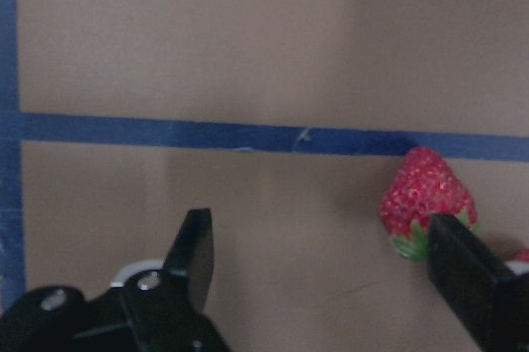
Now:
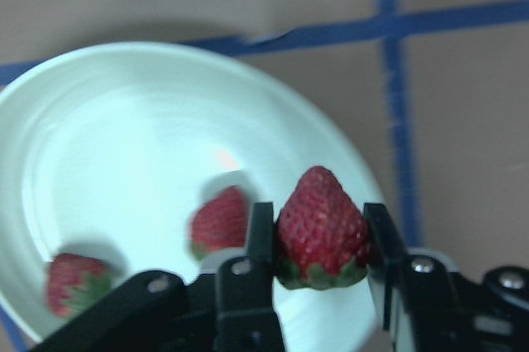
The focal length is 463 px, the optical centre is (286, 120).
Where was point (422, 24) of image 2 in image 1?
[40, 129]
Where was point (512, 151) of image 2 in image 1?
hidden
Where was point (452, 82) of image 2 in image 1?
[77, 206]
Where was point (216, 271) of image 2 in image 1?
on the gripper
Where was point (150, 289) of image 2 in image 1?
on the gripper
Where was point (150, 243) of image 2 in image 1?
out of view
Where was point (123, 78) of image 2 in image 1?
out of view
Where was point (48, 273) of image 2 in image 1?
out of view
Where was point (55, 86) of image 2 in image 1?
out of view
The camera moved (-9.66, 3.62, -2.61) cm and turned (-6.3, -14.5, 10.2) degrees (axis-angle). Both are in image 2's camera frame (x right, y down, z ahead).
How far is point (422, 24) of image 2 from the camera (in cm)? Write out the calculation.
In image 1: (40, 129)
Lens distortion: small
Without the rotation = (40, 129) rotated by (6.3, 14.5, -10.2) degrees = (175, 109)
Disparity in x = 175 - 422 = -247 px
Pixels from centre = 175 - 286 = -111 px
Depth = (focal length * move right - pixels from centre * move ahead) / disparity = (463 * (-9.66) - (-111) * (-2.61)) / (-247) = (-4472.58 - 289.71) / (-247) = -4762.29 / (-247) = 19.3 cm
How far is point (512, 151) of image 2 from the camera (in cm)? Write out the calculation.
In image 1: hidden, so can't triangulate
Estimated depth ≈ 20.9 cm
